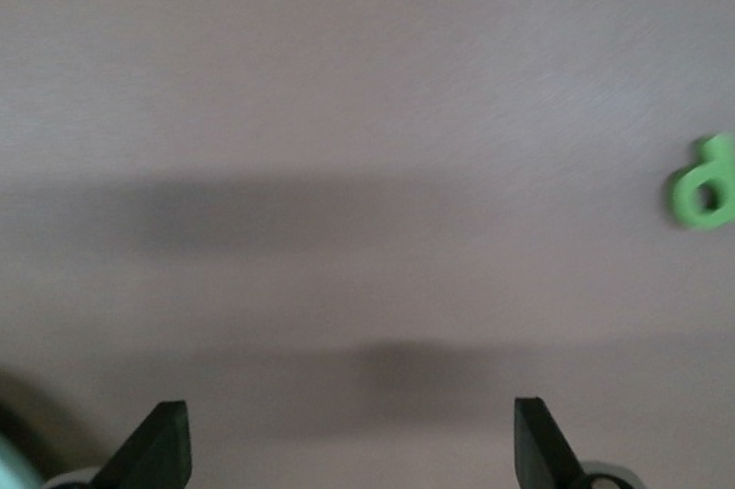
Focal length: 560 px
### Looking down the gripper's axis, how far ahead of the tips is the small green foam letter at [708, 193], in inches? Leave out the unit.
2.0

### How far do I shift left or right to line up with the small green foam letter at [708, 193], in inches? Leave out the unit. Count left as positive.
-5.2

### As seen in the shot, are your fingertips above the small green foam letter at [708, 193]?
no

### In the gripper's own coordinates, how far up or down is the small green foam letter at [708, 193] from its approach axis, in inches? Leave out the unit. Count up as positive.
2.3

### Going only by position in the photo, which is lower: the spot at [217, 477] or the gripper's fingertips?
the spot at [217, 477]

